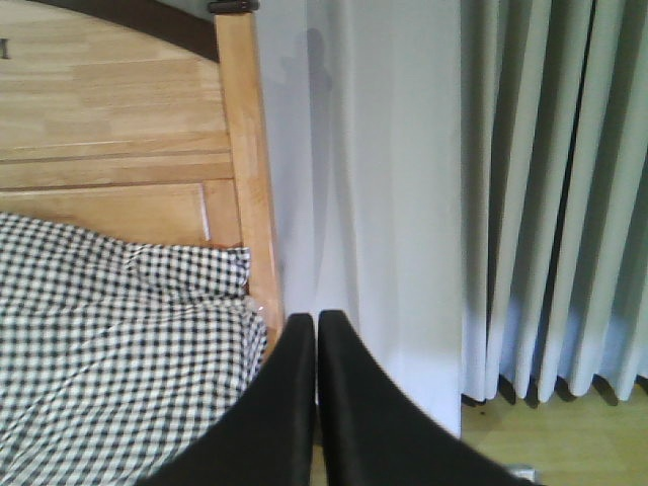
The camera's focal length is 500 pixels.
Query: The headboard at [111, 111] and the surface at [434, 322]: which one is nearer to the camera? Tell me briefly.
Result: The headboard at [111, 111], it seems.
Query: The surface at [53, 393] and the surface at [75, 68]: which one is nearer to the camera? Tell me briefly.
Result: The surface at [53, 393], it seems.
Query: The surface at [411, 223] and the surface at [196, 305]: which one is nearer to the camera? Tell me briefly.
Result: The surface at [196, 305], it seems.
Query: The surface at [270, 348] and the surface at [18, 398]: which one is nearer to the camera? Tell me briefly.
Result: The surface at [18, 398], it seems.
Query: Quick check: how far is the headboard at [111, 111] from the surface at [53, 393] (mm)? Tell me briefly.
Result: The distance is about 485 mm.
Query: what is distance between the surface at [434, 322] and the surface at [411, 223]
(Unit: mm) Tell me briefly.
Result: I get 241 mm.
